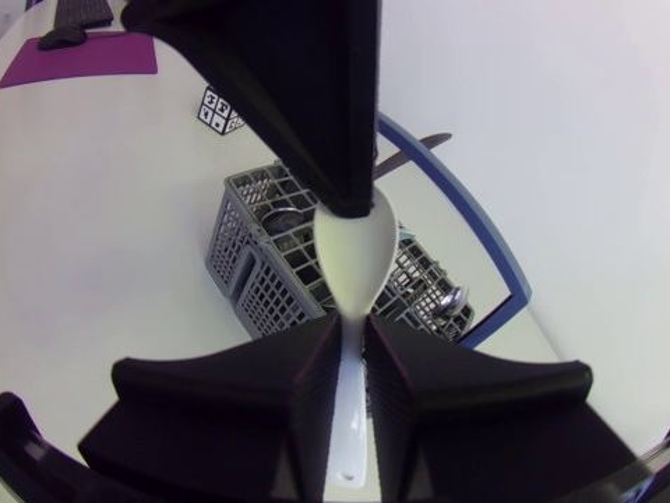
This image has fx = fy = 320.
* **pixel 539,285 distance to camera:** 583 mm
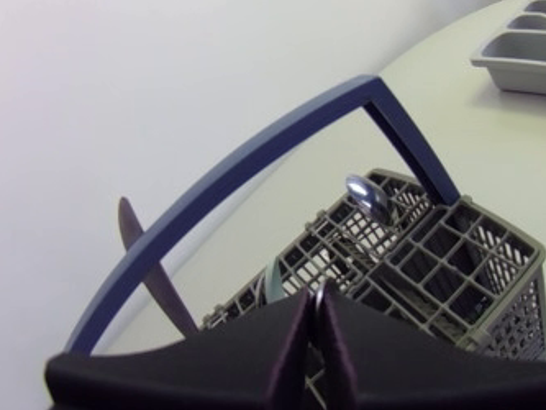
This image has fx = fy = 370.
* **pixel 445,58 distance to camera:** 574 mm
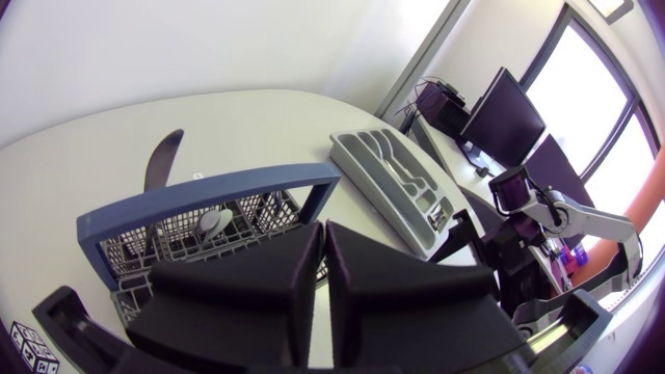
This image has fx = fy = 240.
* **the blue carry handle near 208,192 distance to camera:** 124 mm
